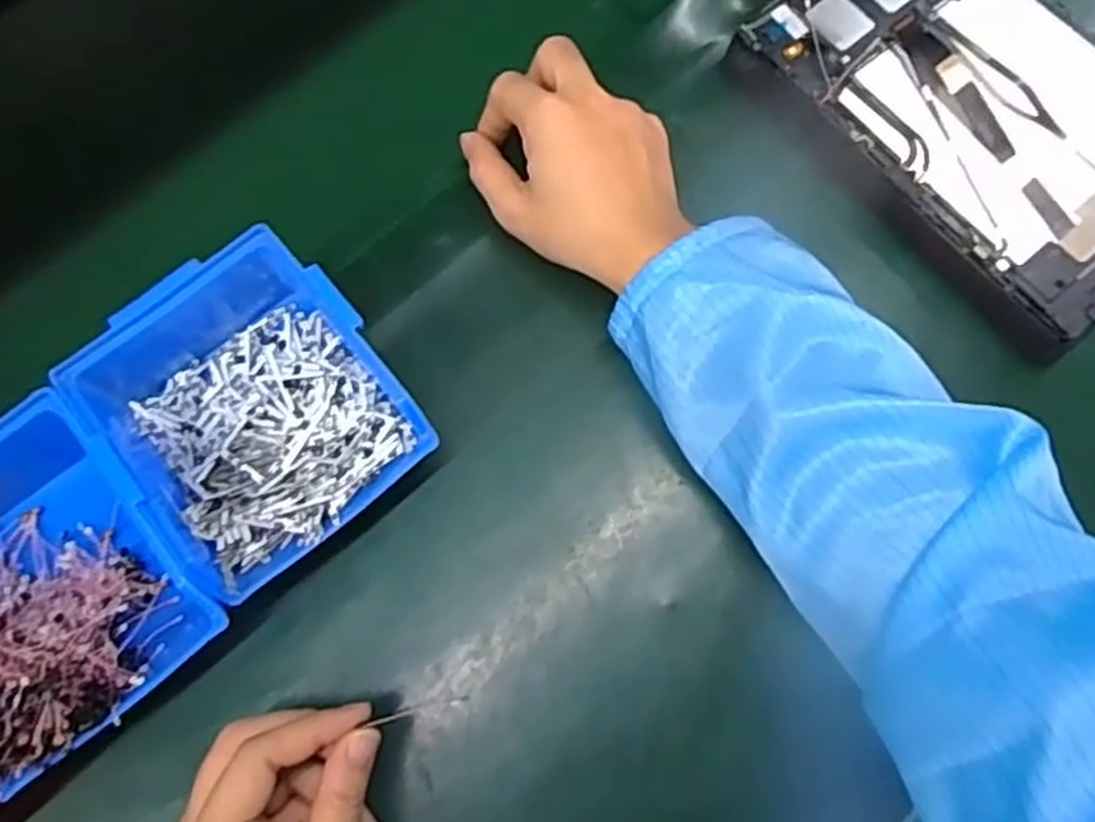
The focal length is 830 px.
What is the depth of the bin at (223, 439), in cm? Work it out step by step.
Edge pixels: (156, 287), (334, 532)
Real size ≈ 14.9 cm
Apparent size = √((334 - 156)² + (532 - 287)²) = 303 px
Depth = focal length · real size / apparent size = 830 · 14.9 / 303 = 40.8 cm
